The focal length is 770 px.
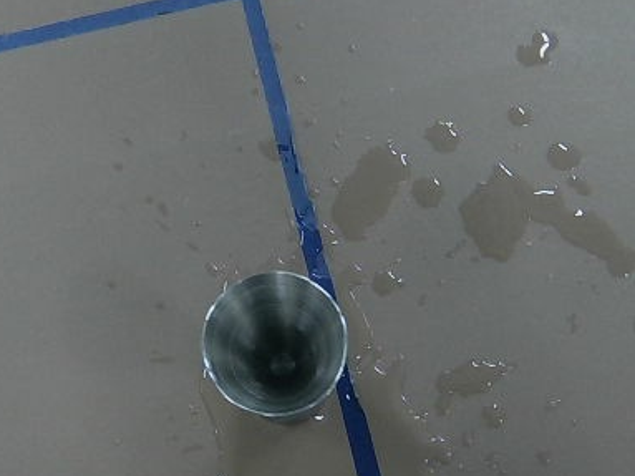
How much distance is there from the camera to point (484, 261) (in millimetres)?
377

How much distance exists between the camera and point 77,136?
0.40 metres

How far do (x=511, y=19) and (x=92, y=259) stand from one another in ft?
0.82

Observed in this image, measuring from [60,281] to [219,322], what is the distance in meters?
0.15

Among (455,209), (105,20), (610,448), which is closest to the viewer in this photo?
(610,448)

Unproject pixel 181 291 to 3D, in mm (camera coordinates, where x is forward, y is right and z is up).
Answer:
(371, -66, -26)

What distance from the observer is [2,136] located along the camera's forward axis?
0.39 m

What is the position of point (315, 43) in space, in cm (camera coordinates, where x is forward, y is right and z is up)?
(41.0, -0.1, 10.1)

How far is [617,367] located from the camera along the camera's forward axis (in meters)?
0.36

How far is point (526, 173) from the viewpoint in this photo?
0.39 m

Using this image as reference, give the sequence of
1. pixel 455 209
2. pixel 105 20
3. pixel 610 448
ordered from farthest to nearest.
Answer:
pixel 105 20 → pixel 455 209 → pixel 610 448

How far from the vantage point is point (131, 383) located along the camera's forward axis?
35.8 centimetres

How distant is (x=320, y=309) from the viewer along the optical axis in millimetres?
263

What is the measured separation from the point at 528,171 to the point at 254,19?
0.533 feet

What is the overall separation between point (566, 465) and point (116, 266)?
23.0 centimetres

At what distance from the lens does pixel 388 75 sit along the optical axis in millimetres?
405

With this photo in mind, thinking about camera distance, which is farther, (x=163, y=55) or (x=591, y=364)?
(x=163, y=55)

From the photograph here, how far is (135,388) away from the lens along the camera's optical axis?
1.172 ft

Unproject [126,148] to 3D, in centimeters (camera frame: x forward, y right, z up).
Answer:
(39.3, -9.8, 4.6)

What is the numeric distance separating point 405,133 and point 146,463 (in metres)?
0.20

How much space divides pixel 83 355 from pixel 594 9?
0.31 metres

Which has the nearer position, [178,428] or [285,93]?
[178,428]
